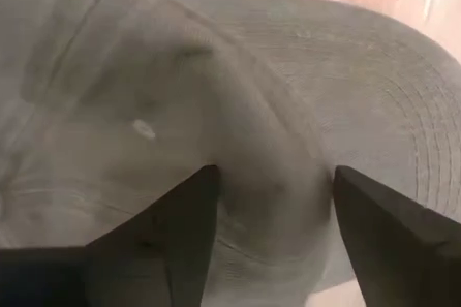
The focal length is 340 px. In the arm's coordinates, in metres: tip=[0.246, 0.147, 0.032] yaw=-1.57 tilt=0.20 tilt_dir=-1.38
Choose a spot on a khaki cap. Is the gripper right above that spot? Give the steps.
Khaki cap: at (260, 131)
Where the gripper would land: (269, 161)
Offset right in the picture ≈ -0.003 m
Offset up in the picture ≈ 0.011 m
Picture right, in the arm's axes = (cos(yaw), sin(yaw)) = (cos(-1.57), sin(-1.57)) = (0.001, -1.000)
Picture up, in the arm's axes = (-sin(yaw), cos(yaw)) = (1.000, 0.001)
Move = offset right * picture right + offset up * picture up = -0.003 * (0.001, -1.000) + 0.011 * (1.000, 0.001) = (0.011, 0.003) m
Goal = tip + move = (0.246, 0.147) + (0.011, 0.003) = (0.257, 0.150) m
Length of the move = sqrt(0.011^2 + 0.003^2) = 0.011 m
Lined up (within 0.02 m)? 0.011 < 0.02, so yes
